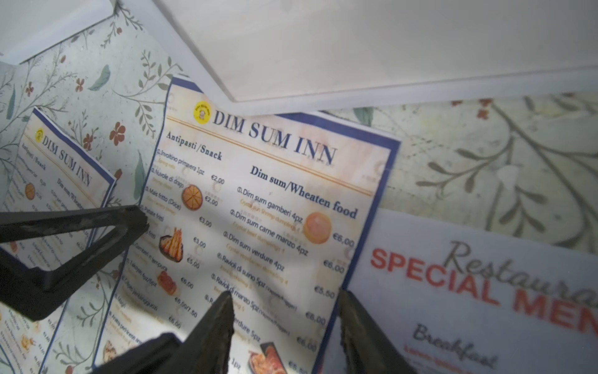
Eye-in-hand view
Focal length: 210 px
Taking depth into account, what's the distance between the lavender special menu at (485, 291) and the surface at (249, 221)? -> approx. 10.5 centimeters
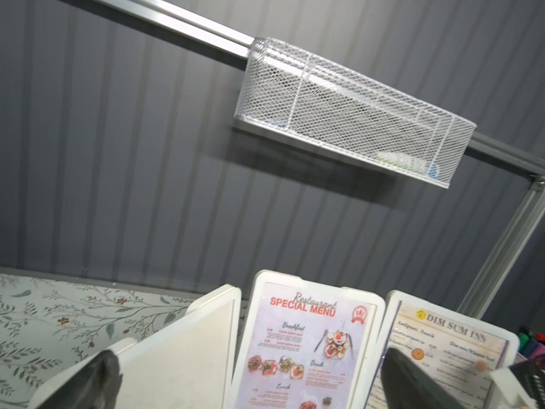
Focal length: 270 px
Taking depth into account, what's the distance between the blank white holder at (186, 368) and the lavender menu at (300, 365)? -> approx. 15.2 centimeters
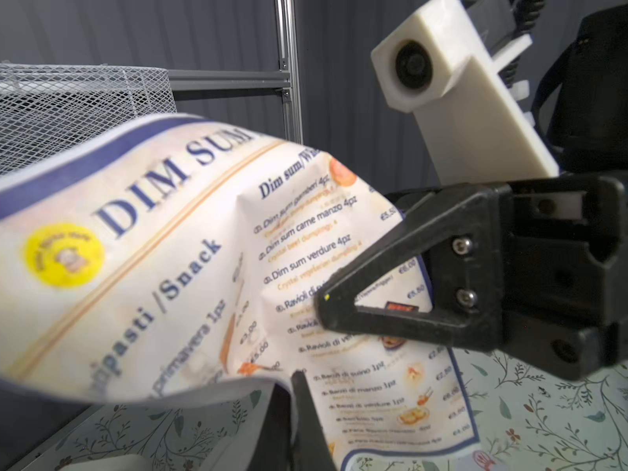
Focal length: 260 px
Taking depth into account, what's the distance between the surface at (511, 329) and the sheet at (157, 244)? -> approx. 13.8 centimeters
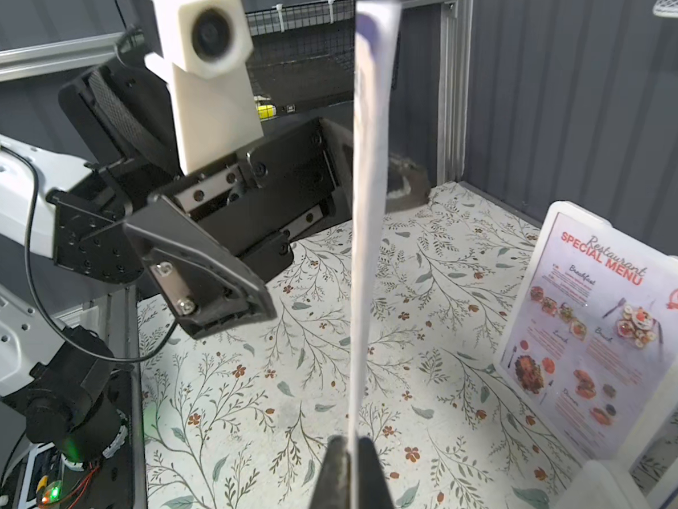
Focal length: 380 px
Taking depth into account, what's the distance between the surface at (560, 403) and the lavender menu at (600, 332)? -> approx. 9.4 centimeters
